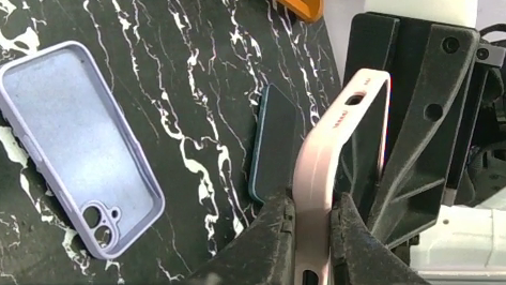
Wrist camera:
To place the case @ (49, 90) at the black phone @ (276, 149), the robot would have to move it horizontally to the right in the image.
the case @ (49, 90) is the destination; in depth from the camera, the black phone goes closer
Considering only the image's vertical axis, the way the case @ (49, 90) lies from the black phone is up.
